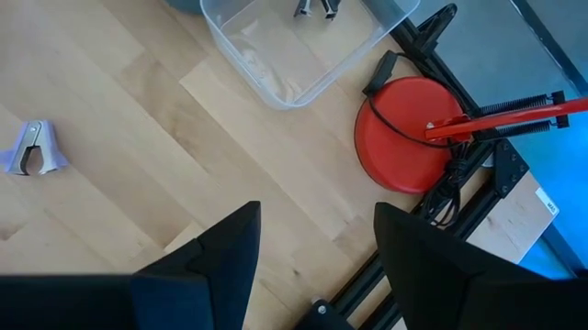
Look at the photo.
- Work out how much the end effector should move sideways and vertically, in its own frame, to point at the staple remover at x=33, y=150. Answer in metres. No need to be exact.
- Left 0.27m and down 0.04m.
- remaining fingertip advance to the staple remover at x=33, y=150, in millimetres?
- ~184mm.
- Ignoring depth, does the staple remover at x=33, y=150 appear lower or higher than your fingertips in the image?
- Higher.
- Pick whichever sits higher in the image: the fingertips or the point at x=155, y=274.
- The fingertips.
